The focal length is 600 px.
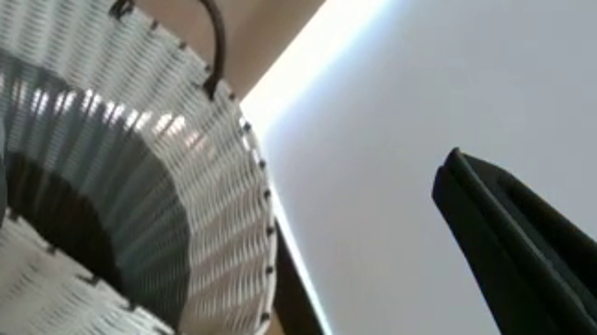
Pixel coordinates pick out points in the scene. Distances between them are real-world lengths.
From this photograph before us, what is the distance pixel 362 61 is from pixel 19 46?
552mm

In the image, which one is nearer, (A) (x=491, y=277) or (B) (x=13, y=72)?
(A) (x=491, y=277)

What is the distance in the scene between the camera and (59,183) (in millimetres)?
803

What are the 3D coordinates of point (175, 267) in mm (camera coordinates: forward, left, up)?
(675, 141, -115)

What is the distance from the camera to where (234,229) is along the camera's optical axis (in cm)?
60.4

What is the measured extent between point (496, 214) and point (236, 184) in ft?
1.51

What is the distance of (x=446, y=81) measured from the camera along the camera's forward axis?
931 millimetres

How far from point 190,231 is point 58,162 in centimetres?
25.7

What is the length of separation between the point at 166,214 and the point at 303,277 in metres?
0.46

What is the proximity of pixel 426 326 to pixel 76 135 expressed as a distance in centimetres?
58.6

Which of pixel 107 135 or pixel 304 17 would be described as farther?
pixel 304 17

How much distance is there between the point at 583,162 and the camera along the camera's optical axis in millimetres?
806

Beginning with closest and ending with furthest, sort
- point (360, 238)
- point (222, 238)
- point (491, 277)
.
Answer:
point (491, 277)
point (222, 238)
point (360, 238)

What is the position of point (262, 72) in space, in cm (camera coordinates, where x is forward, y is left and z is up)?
(122.1, 7.5, 18.9)

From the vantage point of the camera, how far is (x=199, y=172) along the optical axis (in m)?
0.68

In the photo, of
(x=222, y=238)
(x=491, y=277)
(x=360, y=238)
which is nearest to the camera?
(x=491, y=277)

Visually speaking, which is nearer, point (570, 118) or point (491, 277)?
point (491, 277)

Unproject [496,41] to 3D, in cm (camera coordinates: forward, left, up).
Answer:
(87.9, -25.9, 16.9)

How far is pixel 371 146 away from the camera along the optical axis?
1021mm

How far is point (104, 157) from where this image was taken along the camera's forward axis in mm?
776

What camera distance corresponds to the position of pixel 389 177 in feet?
3.26

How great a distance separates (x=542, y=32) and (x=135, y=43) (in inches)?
20.31

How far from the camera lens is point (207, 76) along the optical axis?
0.66 metres
